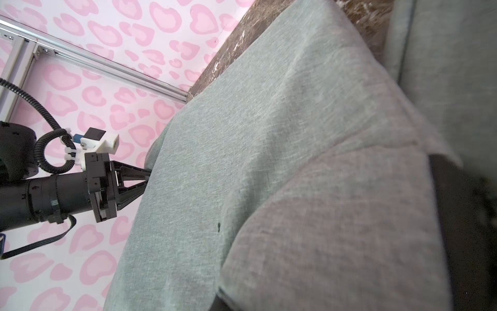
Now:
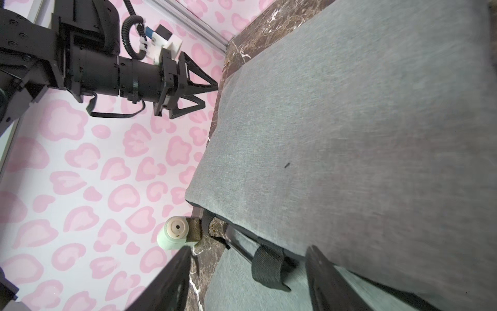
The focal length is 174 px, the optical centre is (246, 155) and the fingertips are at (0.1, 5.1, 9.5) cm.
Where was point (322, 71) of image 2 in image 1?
[247, 116]
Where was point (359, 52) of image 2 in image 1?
[272, 88]
